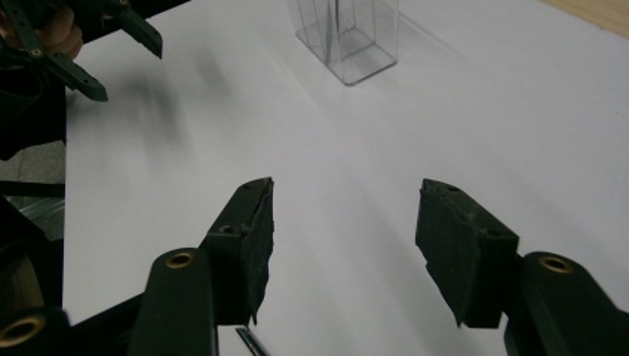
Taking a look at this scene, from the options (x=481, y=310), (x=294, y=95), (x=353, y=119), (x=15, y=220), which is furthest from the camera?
(x=15, y=220)

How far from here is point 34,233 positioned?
20.39 inches

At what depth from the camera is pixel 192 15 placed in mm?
459

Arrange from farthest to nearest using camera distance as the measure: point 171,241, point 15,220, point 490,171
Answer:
point 15,220, point 171,241, point 490,171

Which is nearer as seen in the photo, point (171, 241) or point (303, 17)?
point (171, 241)

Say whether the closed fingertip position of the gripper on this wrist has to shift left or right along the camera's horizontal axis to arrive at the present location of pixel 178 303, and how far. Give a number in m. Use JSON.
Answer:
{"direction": "left", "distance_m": 0.032}

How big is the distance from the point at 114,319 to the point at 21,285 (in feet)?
1.43

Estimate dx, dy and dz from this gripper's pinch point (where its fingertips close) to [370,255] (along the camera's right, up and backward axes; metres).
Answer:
(0.028, -0.045, -0.102)

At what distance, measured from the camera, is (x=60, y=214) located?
113.8 cm

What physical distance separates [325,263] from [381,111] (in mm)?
143

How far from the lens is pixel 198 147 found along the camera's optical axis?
30.7 cm

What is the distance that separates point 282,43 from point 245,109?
4.23 inches

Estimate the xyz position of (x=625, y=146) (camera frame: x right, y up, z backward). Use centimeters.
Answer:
(21.6, 2.2, -22.2)

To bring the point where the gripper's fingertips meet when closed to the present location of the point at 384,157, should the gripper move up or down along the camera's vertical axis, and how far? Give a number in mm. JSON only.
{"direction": "up", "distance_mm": 22}

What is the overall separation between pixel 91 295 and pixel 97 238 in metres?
0.05

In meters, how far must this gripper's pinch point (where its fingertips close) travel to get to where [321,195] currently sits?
0.14

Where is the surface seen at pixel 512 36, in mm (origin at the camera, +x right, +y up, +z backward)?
(190, 136, -307)

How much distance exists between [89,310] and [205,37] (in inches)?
13.21

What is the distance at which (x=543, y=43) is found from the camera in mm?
294

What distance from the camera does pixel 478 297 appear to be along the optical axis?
72mm

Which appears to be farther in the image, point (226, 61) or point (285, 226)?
point (226, 61)

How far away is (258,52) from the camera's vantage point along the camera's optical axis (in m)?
0.38

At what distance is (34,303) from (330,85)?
40.0 centimetres

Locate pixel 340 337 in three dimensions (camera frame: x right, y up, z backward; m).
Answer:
(0.016, -0.094, -0.190)

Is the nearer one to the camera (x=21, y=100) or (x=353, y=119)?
(x=353, y=119)

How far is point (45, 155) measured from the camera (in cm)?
137.9

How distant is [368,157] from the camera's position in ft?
0.85
